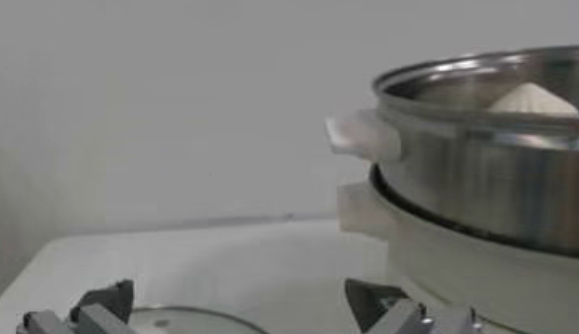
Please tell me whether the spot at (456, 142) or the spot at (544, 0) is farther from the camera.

Comparing how far the spot at (456, 142) and the spot at (544, 0) are from the camera, the farther is the spot at (544, 0).

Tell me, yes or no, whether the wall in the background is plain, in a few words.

Yes, it is plain.

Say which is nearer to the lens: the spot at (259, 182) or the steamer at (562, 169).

Of the spot at (259, 182) and the steamer at (562, 169), the camera is closer to the steamer at (562, 169).

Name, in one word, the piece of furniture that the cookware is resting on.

Table

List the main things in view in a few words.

Steamer pot, white bun-like item, glass lid, white table, gripper fingers

